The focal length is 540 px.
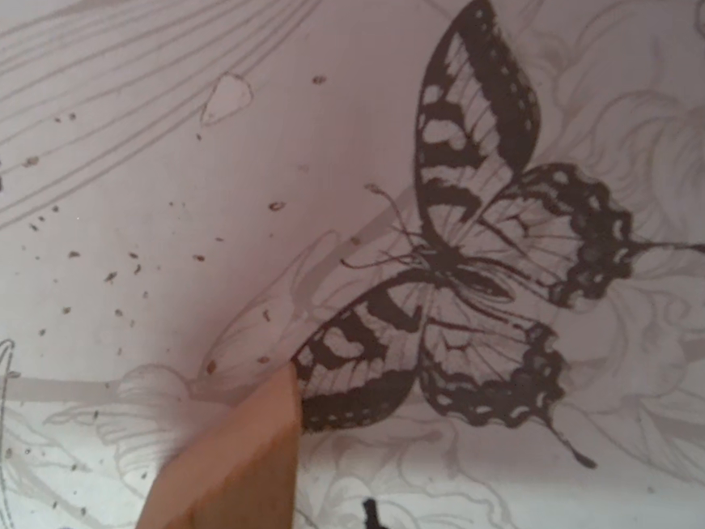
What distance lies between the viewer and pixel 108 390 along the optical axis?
0.113 meters

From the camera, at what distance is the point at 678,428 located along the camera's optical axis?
0.131m

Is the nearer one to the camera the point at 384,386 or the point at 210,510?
the point at 210,510

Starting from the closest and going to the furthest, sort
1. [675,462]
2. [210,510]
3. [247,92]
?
[210,510] < [247,92] < [675,462]

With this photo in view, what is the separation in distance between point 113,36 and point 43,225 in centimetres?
4.0

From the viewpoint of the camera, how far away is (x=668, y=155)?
123mm

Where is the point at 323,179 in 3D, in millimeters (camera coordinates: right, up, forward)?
(-7, 16, 114)

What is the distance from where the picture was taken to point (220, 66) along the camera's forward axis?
0.108m

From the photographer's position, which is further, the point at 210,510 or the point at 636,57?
the point at 636,57

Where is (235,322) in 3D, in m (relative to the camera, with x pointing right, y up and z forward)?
(-0.026, -0.011, 0.115)

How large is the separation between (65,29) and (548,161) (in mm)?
101

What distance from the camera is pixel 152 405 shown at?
114 mm

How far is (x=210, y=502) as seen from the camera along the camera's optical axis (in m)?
0.089

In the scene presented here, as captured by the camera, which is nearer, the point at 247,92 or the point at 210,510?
the point at 210,510

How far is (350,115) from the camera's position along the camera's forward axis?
113 mm

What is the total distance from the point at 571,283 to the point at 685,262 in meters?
0.021

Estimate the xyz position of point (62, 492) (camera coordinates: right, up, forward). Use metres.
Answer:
(-0.066, -0.049, 0.114)

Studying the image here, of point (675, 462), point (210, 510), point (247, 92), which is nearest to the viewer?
point (210, 510)

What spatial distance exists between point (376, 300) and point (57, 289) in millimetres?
69

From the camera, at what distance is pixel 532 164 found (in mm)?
119

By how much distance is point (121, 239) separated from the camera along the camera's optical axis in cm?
10.9

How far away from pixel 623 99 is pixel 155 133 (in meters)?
0.092
